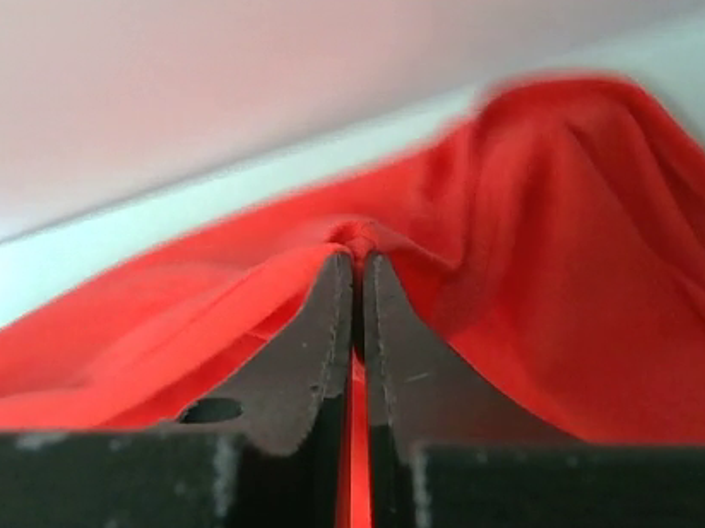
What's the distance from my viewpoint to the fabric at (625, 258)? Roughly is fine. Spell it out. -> twenty-four centimetres
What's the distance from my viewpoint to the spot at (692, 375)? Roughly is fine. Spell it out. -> twenty-two centimetres
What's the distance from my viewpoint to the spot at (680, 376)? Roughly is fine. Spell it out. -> twenty-two centimetres
